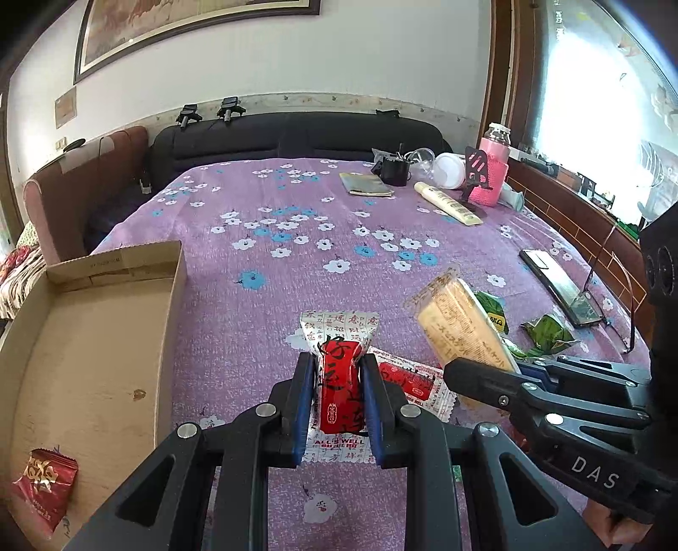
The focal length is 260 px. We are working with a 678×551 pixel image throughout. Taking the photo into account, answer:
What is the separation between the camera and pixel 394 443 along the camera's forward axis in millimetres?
68

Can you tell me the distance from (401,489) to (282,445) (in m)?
0.10

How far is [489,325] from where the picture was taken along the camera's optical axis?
114 mm

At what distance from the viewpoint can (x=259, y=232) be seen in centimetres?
30.4

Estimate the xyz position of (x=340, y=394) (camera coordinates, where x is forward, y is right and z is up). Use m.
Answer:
(0.103, 0.002, -0.042)

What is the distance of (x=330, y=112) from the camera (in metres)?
1.25

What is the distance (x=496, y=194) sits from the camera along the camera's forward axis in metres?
0.45

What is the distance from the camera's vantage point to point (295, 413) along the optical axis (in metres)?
0.08

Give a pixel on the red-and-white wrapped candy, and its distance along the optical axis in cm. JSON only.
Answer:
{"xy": [340, 378], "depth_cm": 10.5}

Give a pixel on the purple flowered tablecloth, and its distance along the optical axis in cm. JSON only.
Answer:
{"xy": [271, 271], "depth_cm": 25.2}

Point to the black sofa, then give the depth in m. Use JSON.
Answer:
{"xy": [296, 140], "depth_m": 1.225}

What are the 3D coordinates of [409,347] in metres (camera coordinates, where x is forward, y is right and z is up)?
(0.194, 0.058, -0.043)

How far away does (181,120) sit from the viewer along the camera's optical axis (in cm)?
110.8

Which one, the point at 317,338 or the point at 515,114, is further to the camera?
the point at 515,114

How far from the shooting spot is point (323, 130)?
48.47 inches

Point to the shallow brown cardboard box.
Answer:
(98, 339)

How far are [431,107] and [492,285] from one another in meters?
1.71

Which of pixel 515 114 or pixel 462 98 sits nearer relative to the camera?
pixel 515 114

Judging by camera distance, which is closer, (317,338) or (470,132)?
(317,338)

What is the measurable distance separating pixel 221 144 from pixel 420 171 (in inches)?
46.27

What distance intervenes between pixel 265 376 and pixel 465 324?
0.423ft
